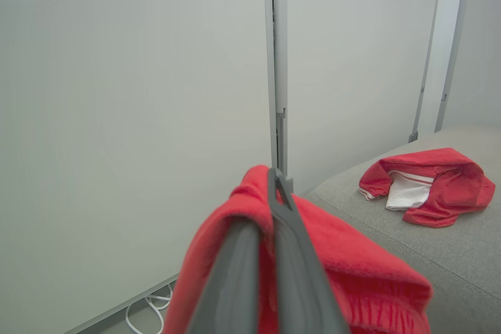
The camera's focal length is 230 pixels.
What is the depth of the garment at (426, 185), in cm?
41.8
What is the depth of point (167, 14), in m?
0.476
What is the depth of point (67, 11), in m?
0.377
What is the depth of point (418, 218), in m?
0.400
